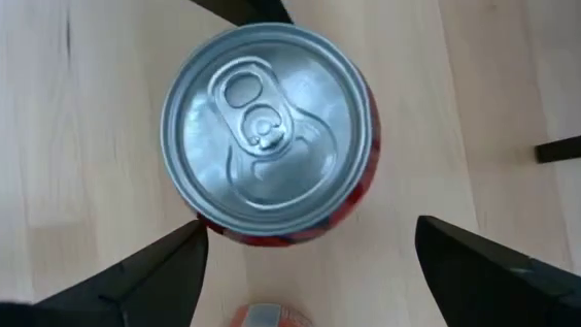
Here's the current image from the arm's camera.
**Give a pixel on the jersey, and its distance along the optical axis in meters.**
I can't see the jersey here.

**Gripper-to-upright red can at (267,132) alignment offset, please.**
0.013 meters to the left, 0.037 meters up.

